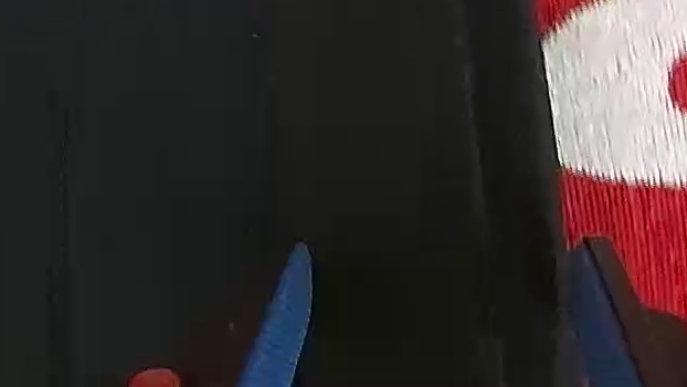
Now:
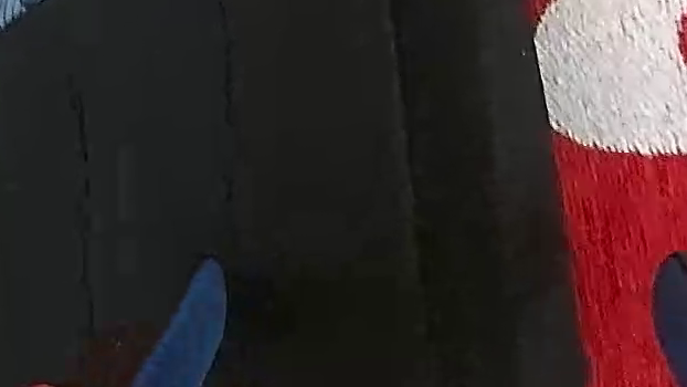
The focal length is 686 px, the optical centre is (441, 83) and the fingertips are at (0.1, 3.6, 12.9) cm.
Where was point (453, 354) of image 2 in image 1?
[503, 351]
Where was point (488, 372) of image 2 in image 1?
[526, 370]
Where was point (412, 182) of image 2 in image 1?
[483, 188]
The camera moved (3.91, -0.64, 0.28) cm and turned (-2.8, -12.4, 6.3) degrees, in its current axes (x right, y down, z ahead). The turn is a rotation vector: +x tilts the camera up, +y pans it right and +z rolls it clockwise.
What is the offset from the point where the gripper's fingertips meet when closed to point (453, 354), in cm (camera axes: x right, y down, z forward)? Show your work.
Same point in image 1: (503, 351)
Lens distortion: noticeable, but triangulation still works here
Without the rotation = (503, 351) rotated by (2.8, 12.4, -6.3) degrees = (684, 308)
Parallax in x = 684 - 453 = 231 px
Pixels from centre = 684 - 441 = 243 px
Depth = (focal length × move right - pixels from centre × move ahead) / parallax = (686 × 3.91 - 243 × 0.28) / 231 = (2682.26 - 68.04) / 231 = 2614.22 / 231 = 11.3 cm
Right of the camera ≈ 0.2 cm
Down from the camera ≈ 4.7 cm
Offset = (right, down, depth) - fingertips = (0.2, 4.7, 11.3) - (0.1, 3.6, 12.9) = (0.1, 1.1, -1.6) cm
Is that point where the fingertips would close? yes
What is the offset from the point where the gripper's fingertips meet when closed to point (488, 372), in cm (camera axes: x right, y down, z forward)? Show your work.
Same point in image 1: (526, 370)
Lens distortion: noticeable, but triangulation still works here
Without the rotation = (526, 370) rotated by (2.8, 12.4, -6.3) degrees = (711, 327)
Parallax in x = 711 - 488 = 223 px
Pixels from centre = 711 - 441 = 270 px
Depth = (focal length × move right - pixels from centre × move ahead) / parallax = (686 × 3.91 - 270 × 0.28) / 223 = (2682.26 - 75.6) / 223 = 2606.66 / 223 = 11.7 cm
Right of the camera ≈ 0.9 cm
Down from the camera ≈ 5.2 cm
Offset = (right, down, depth) - fingertips = (0.9, 5.2, 11.7) - (0.1, 3.6, 12.9) = (0.8, 1.6, -1.2) cm
Is that point where the fingertips would close? maybe
